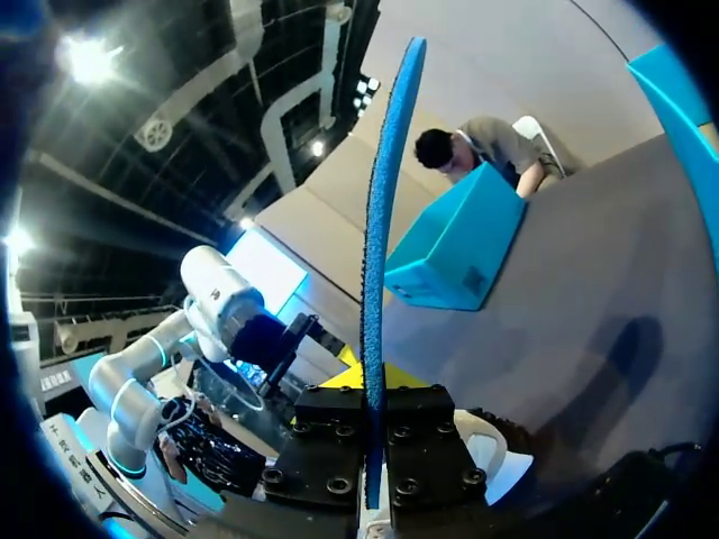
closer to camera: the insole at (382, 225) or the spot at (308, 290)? Pretty sure it's the insole at (382, 225).
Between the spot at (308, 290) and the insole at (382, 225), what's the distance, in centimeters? Approximately 190.8 centimeters.
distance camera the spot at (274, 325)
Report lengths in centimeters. About 27.0 centimeters from the camera.
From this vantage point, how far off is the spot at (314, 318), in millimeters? The spot at (314, 318) sits about 300 millimeters away.
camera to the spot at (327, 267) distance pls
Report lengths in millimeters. That's 1981 millimeters.
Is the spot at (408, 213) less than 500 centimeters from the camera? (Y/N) Y
